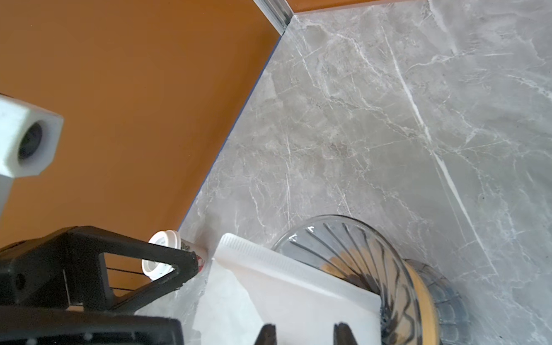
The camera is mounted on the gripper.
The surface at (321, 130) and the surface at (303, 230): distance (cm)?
Roughly 27.4 centimeters.
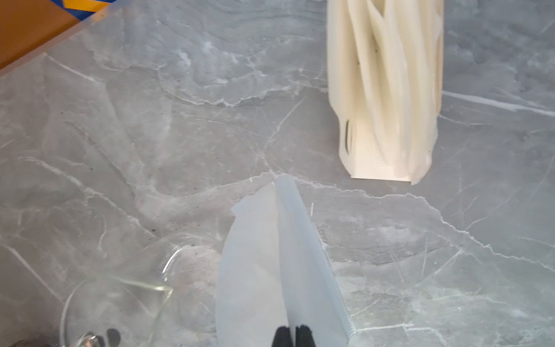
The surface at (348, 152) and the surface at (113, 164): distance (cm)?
Roughly 28.9 centimeters.
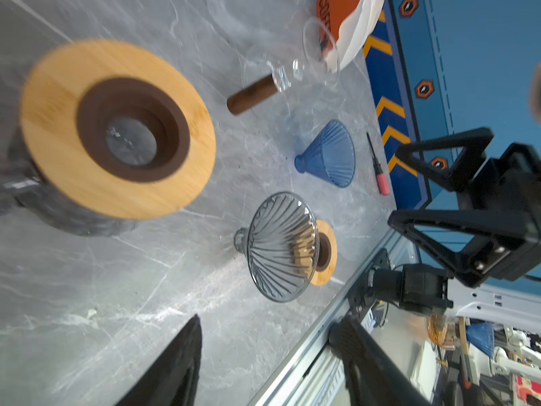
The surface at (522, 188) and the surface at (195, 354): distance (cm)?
Roughly 23.6 centimeters.
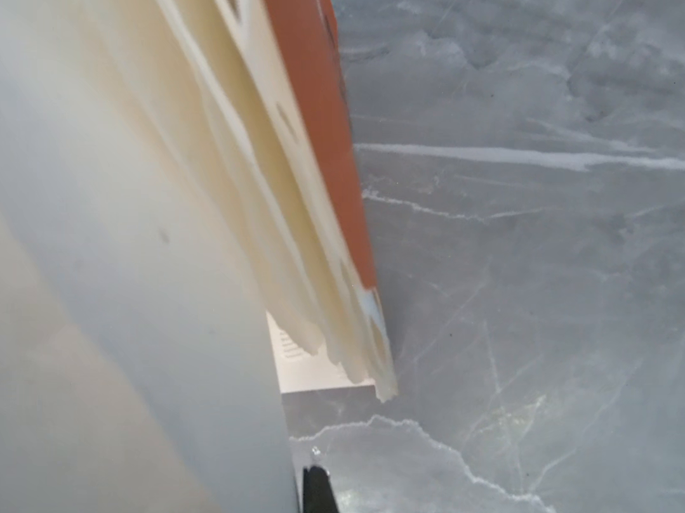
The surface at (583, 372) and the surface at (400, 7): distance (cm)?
Roughly 13.5 centimeters.
